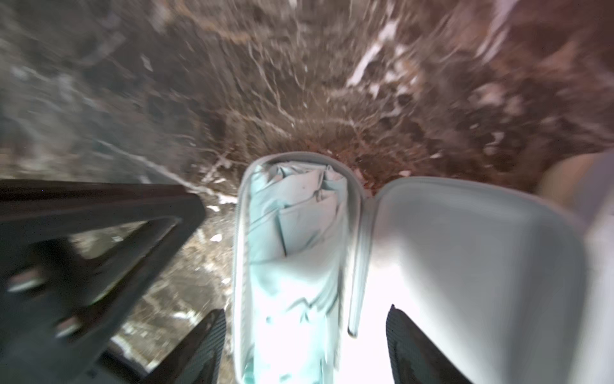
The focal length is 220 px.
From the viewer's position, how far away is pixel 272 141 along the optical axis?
0.147 m

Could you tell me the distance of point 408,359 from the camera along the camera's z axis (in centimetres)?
7.5

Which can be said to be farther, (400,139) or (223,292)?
(223,292)

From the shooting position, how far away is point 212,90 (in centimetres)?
14.6

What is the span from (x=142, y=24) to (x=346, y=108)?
0.147 metres

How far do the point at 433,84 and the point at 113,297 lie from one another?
0.192m

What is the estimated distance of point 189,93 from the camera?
0.149 meters

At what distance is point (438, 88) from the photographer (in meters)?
0.126

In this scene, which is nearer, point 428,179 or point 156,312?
point 428,179

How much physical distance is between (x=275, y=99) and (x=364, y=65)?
0.191 ft

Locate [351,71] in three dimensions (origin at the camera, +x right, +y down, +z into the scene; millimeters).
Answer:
(29, -71, 131)

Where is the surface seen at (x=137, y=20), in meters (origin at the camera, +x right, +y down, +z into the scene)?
(-0.111, -0.110, 0.144)

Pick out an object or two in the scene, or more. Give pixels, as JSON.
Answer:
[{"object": "open mint green sleeve", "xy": [465, 252]}]

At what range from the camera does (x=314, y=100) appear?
137 millimetres

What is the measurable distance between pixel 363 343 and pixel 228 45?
0.217 m

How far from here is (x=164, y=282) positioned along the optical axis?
185 mm

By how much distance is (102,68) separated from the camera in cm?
15.5

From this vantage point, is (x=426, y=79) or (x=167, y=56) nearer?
(x=426, y=79)
